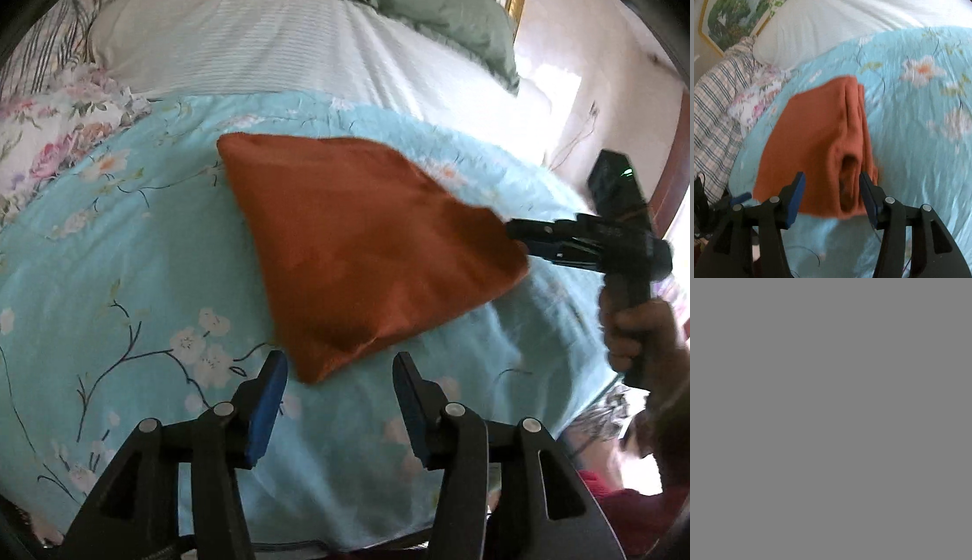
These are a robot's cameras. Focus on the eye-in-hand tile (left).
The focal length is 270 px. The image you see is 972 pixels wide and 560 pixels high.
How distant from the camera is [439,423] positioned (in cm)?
7.2

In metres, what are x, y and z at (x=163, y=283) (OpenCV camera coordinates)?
(-0.139, 0.001, 0.175)

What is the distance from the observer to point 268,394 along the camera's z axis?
9.2 cm

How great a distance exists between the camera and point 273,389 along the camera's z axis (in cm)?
9.7

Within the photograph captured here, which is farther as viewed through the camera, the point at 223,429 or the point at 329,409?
the point at 329,409

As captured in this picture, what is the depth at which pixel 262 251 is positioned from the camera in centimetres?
17.9

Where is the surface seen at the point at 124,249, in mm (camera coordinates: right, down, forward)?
(-201, -30, 186)

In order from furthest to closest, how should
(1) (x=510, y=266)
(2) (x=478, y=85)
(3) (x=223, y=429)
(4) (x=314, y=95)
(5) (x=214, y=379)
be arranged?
(2) (x=478, y=85) > (4) (x=314, y=95) > (1) (x=510, y=266) > (5) (x=214, y=379) > (3) (x=223, y=429)

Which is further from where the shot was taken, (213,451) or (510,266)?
(510,266)

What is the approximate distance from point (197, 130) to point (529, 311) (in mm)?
534

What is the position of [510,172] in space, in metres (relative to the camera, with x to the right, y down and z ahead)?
(0.395, -0.258, 0.525)

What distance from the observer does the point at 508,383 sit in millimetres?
187

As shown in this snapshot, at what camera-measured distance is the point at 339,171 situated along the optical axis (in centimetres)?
27.3

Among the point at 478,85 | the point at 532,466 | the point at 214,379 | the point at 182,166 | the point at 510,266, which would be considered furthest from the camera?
the point at 478,85

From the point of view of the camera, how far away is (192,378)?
0.134 m

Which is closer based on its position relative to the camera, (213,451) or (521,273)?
(213,451)

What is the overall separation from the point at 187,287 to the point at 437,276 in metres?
0.190

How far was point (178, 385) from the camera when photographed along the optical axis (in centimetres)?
12.9

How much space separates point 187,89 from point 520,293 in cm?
72.3

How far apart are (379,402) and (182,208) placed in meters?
0.258

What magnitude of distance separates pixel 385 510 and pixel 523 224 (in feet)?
0.808

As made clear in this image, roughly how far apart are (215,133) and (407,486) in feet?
1.637

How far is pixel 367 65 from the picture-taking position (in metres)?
0.492
